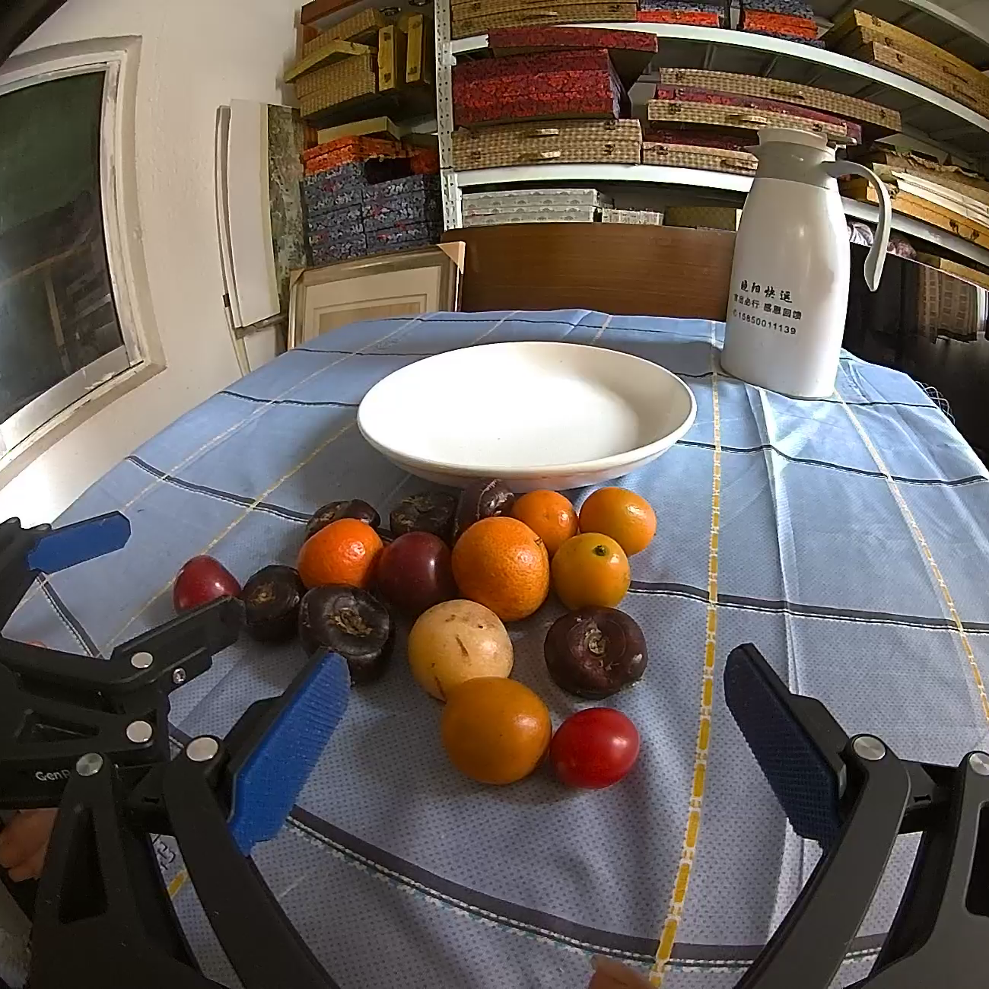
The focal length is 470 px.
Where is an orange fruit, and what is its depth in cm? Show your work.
Pixel: (499, 561)
Edges: (458, 538), (547, 592)
Size in the image = √((547 - 458)² + (592 - 538)²) = 104 px
Physical size ≈ 4.4 cm
Distance = focal length × physical size / size in the image = 470 × 4.4 / 104 = 19.9 cm
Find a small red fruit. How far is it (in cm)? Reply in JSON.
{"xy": [596, 746], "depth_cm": 13.8}
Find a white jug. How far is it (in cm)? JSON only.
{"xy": [791, 242], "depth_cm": 36.0}
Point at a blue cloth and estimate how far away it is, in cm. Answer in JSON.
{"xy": [411, 873], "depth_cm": 11.8}
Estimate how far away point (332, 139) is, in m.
1.115
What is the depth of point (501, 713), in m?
0.141
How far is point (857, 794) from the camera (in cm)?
5.4
